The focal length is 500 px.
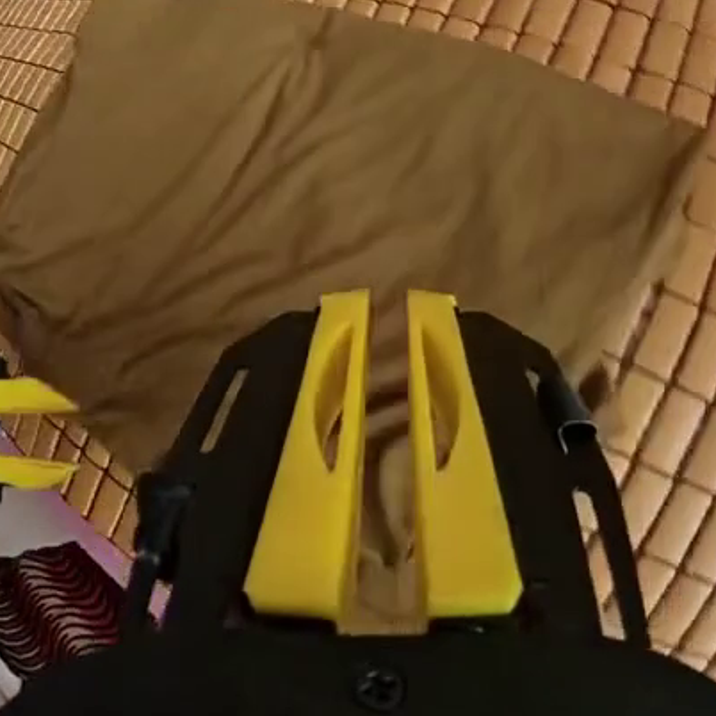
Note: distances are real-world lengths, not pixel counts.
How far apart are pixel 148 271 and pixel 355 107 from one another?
14.4 centimetres

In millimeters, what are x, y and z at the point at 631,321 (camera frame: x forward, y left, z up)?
(193, -117, 13)

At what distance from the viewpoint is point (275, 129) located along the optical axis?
0.248 meters

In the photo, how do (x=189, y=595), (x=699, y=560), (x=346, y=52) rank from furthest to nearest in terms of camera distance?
1. (x=346, y=52)
2. (x=699, y=560)
3. (x=189, y=595)

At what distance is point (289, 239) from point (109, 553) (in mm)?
218

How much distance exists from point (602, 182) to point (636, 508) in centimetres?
14.1

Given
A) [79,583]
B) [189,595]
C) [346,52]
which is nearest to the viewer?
[189,595]

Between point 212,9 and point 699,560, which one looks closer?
point 699,560

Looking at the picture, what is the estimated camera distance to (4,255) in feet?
1.029

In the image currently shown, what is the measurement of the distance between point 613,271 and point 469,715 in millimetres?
185

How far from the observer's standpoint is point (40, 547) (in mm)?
443

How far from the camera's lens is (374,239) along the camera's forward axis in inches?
8.61

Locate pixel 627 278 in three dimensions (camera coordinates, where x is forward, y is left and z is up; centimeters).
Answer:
(18.7, -11.2, 3.1)

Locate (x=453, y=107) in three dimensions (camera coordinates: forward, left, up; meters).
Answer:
(0.218, -0.046, 0.120)

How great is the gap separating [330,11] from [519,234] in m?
0.178

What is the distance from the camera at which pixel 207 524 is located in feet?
0.229

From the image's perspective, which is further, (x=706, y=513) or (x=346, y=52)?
(x=346, y=52)

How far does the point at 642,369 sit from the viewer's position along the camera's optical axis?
19.1cm

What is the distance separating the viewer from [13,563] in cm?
39.4

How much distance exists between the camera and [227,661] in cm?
5.1

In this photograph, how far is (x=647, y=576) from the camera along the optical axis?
187 mm

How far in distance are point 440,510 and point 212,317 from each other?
0.197 meters

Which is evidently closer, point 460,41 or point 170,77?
point 460,41
